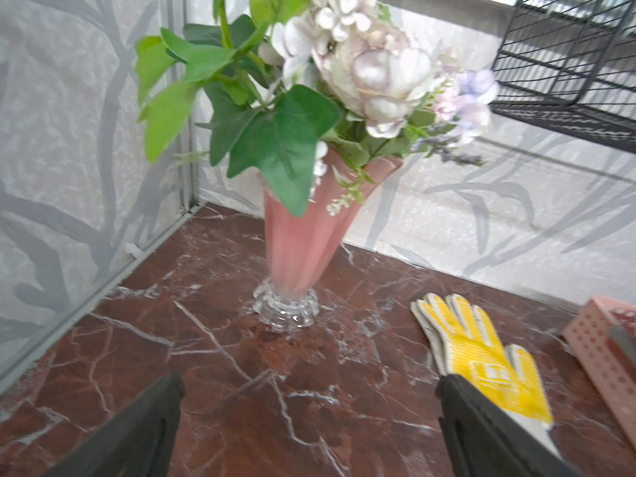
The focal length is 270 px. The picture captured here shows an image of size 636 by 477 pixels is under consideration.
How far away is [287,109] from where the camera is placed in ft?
0.461

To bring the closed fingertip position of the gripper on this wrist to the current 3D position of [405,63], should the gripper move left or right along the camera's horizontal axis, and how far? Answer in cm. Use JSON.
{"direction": "right", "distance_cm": 4.7}

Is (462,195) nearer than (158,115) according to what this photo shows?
No

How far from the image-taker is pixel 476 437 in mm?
78

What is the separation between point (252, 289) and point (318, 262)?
0.441ft

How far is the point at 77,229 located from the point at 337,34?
391mm

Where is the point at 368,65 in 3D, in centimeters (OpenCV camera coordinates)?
(2.5, -8.2, 13.6)

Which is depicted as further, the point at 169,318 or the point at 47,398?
the point at 169,318

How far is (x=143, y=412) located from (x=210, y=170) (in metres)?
0.513

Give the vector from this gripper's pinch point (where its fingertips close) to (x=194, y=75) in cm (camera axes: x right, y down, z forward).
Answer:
(-5.3, -11.9, 2.4)

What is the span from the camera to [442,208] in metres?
0.504

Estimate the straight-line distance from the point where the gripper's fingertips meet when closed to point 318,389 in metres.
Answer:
0.228

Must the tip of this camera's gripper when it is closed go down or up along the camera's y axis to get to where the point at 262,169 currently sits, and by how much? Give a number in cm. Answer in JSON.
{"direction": "up", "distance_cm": 8.2}

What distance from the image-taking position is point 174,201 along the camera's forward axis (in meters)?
0.526

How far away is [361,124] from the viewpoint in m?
0.162

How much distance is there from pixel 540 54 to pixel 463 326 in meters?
0.360

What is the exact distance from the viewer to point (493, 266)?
0.546 meters

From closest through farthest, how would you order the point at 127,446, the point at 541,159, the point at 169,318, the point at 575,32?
the point at 127,446
the point at 169,318
the point at 575,32
the point at 541,159

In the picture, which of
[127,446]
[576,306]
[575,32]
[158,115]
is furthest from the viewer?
[576,306]

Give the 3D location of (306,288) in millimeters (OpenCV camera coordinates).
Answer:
(-15, 58, 331)

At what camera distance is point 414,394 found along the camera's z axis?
12.61 inches

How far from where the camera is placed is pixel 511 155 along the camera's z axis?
446mm

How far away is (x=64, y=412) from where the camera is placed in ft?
0.749

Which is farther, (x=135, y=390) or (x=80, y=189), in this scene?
(x=80, y=189)

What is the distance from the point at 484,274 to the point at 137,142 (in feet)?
2.186

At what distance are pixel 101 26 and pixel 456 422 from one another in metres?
0.466

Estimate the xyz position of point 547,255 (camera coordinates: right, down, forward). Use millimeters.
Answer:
(431, 29, 519)
